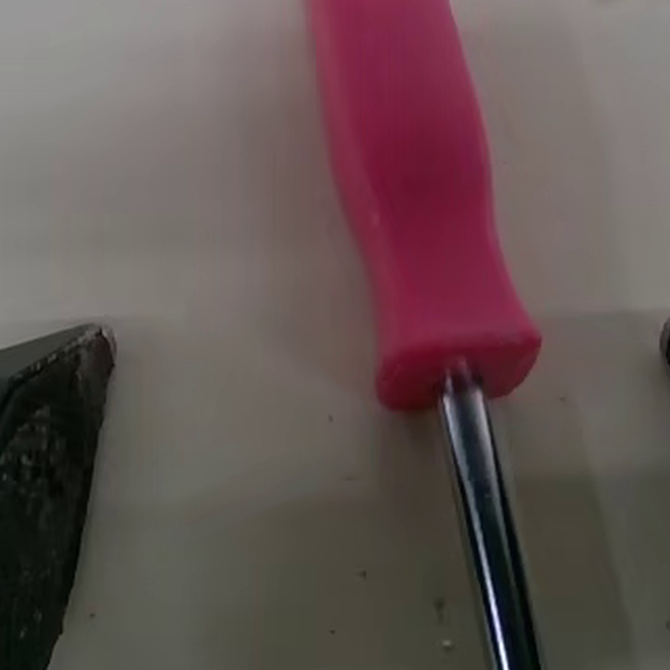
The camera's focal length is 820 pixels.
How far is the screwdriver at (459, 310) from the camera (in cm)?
9.2
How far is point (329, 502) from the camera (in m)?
0.098
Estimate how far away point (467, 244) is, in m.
0.095
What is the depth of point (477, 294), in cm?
9.2
